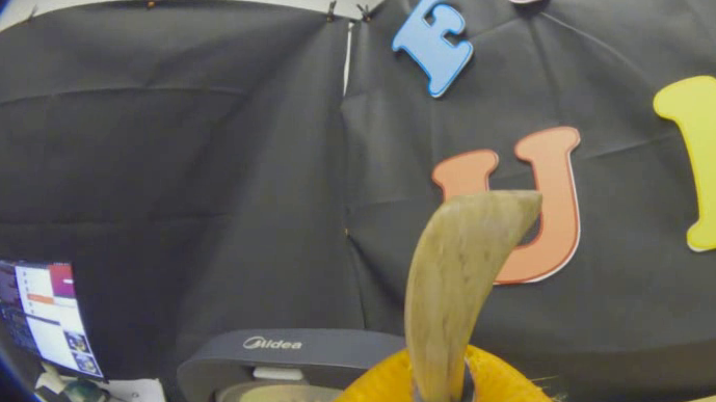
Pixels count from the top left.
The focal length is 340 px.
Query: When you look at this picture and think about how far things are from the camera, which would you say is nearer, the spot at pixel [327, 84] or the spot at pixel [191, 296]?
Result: The spot at pixel [191, 296], by the look of it.
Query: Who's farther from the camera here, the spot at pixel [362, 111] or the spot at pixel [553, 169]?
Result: the spot at pixel [362, 111]
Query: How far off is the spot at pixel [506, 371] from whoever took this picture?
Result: It's roughly 0.097 m from the lens.
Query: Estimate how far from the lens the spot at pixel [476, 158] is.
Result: Estimated at 0.725 m.
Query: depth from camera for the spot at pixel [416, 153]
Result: Roughly 0.903 m.
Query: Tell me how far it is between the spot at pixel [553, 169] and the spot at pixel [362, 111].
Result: Around 0.674 m, point to point.
